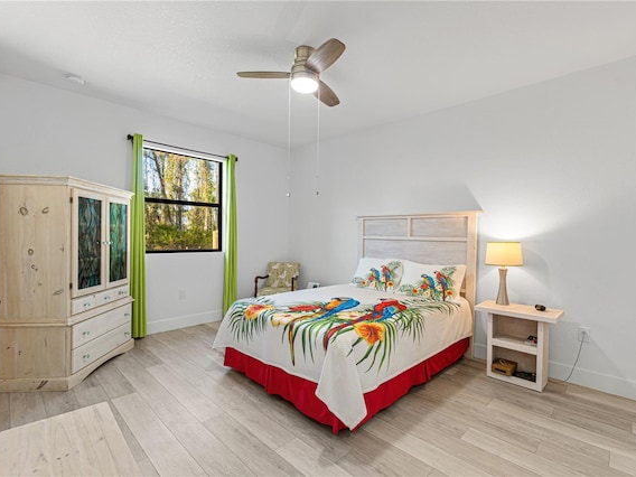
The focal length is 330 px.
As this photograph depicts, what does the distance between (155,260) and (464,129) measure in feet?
13.1

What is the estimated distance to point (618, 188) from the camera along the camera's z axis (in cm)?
269

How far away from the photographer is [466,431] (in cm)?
217

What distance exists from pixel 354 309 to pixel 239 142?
3.30m

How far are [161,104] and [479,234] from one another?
3.80 meters

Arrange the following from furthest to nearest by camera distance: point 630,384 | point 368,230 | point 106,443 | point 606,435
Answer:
1. point 368,230
2. point 630,384
3. point 606,435
4. point 106,443

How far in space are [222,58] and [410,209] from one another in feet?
8.55

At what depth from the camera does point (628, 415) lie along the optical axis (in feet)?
7.73

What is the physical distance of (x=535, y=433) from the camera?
2.14 meters

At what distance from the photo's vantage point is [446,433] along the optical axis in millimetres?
2149

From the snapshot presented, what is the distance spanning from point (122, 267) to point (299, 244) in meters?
2.63

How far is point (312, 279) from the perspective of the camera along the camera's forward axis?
5.30 meters

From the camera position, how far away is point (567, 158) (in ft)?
9.67

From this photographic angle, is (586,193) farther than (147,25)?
Yes

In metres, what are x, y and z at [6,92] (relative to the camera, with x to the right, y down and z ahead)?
(-2.90, -1.36, 3.21)

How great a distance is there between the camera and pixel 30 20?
2384 mm

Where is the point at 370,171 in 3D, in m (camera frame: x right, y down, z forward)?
(0.72, -0.91, 4.53)

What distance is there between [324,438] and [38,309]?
251cm

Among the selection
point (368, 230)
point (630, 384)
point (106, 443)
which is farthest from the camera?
point (368, 230)

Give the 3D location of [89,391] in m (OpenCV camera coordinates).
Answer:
(-1.83, 1.23, 2.74)

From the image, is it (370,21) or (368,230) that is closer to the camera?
(370,21)

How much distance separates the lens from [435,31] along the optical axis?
2.36 meters
